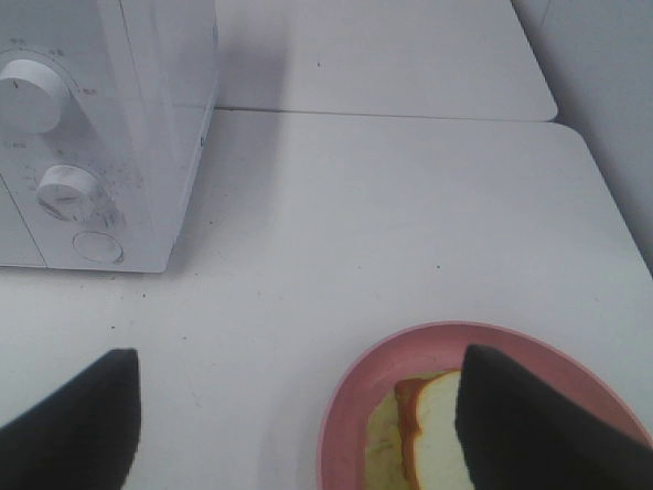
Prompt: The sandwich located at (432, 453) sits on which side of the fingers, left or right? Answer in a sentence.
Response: Measured against the claw, the sandwich located at (432, 453) lies right.

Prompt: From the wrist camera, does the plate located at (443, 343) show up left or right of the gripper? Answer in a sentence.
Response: To line up with the plate located at (443, 343), the gripper must shift right.

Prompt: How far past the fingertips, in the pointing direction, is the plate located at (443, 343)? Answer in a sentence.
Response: The approach depth from the fingertips to the plate located at (443, 343) is about 23.9 cm.

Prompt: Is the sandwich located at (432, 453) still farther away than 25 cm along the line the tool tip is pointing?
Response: no

